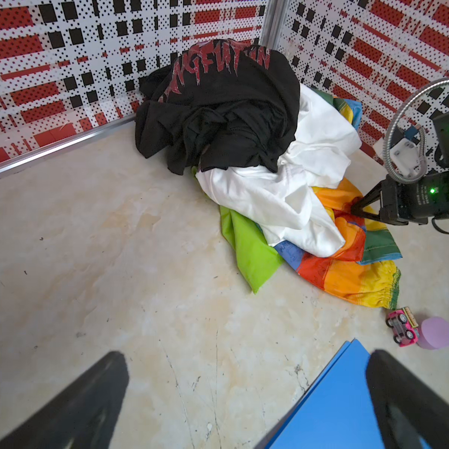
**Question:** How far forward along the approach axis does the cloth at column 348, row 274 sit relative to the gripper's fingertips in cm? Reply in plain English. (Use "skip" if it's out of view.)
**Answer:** 26.1 cm from the fingertips.

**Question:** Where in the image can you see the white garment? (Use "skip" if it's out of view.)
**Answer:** column 294, row 195

